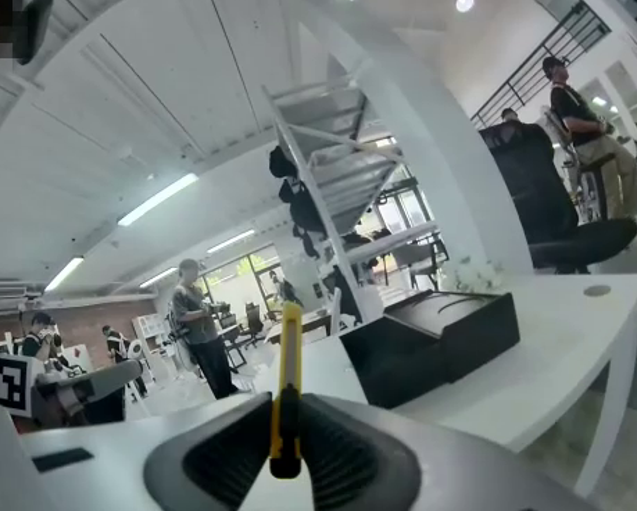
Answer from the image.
[request] Check which of the box at (x=435, y=333) and the surface at (x=344, y=221) is farther from the camera.
[reply] surface at (x=344, y=221)
[request] Can you tell me whether the surface at (x=429, y=200) or the surface at (x=325, y=435) is closer to the camera?
[reply] surface at (x=325, y=435)
[request] How far does the camera sit from the surface at (x=197, y=154), in m? Just the number.
[reply] 2.25
[request] What's the depth to the surface at (x=429, y=131), in m? Just the number.
[reply] 0.70
[request] Okay, the surface at (x=221, y=177) versus the surface at (x=214, y=213): which one's closer to the camera?
[reply] surface at (x=221, y=177)
[request] How far is it from the box at (x=435, y=333) over to the surface at (x=429, y=131), in m? Just the number.
[reply] 0.76
